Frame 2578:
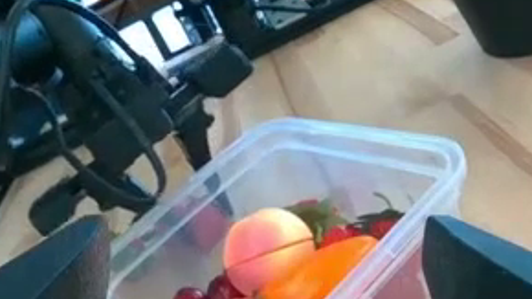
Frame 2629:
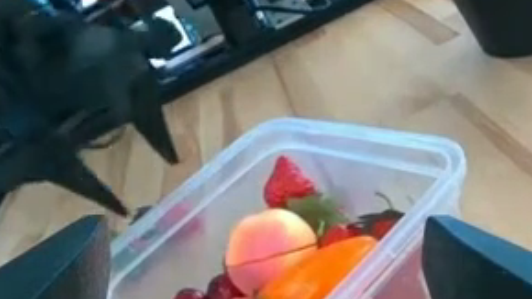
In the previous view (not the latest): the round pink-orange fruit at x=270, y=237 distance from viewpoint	320 millimeters.
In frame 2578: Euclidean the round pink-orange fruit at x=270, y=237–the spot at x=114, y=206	128 millimeters.
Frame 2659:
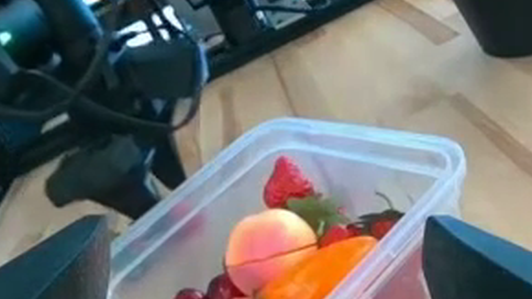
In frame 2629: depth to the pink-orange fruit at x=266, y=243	318 millimeters.
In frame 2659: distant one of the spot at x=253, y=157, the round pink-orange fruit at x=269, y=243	The spot at x=253, y=157.
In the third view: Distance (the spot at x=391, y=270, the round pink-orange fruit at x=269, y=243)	80 millimeters.
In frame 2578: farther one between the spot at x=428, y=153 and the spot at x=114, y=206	The spot at x=114, y=206.
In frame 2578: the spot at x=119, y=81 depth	352 millimeters.
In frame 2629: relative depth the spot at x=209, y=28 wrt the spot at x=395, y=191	468 millimeters.
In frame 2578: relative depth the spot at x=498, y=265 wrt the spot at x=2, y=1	-253 millimeters.
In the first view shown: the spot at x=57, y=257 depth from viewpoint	83 millimeters.
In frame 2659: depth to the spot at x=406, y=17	652 millimeters.
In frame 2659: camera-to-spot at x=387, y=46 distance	606 millimeters.
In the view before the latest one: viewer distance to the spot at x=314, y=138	369 millimeters.
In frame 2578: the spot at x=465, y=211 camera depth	360 millimeters.
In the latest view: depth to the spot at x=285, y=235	319 millimeters.
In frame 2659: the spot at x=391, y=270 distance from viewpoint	258 millimeters.
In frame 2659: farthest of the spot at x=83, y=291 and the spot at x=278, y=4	The spot at x=278, y=4.
